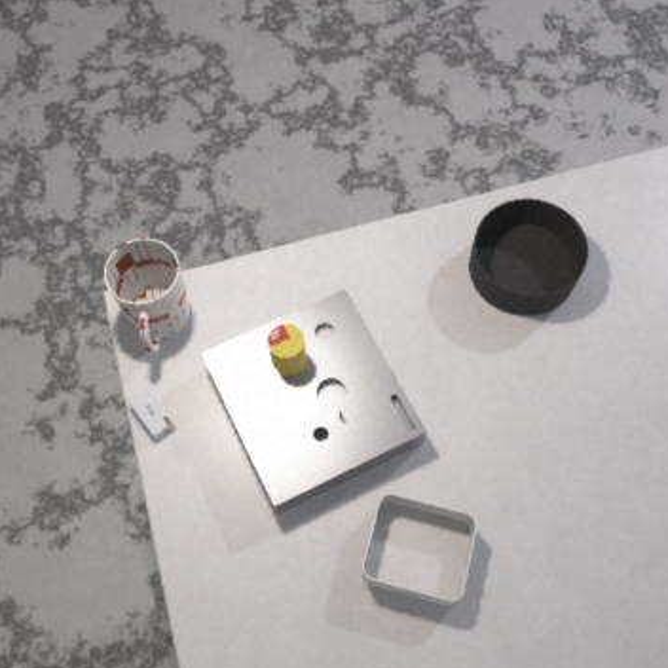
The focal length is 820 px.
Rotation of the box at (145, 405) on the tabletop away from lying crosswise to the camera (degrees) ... 52
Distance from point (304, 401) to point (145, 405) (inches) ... 7.1
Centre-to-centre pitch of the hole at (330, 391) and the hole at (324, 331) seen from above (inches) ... 2.8
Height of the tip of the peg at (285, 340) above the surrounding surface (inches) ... 1.9
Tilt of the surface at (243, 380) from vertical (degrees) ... 90
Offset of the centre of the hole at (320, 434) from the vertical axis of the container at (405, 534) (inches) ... 6.0
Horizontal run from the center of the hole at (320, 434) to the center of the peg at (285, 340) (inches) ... 3.7
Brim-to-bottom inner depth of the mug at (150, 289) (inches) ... 3.7
